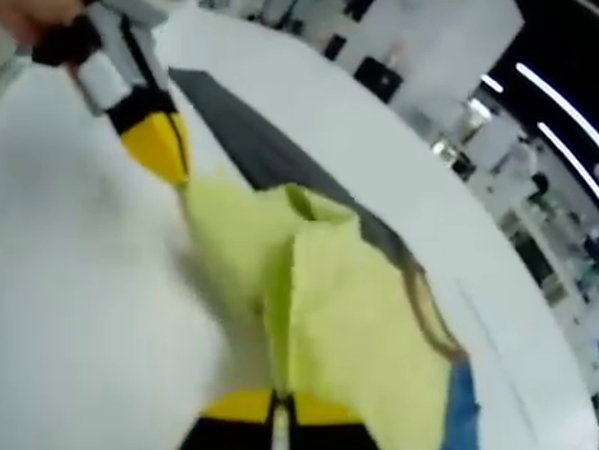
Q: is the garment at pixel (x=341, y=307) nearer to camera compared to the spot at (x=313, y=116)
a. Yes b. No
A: a.
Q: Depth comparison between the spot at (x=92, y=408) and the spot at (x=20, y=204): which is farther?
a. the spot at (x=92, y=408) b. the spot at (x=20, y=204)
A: b.
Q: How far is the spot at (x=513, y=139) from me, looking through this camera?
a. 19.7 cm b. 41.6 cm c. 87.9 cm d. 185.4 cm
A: d.
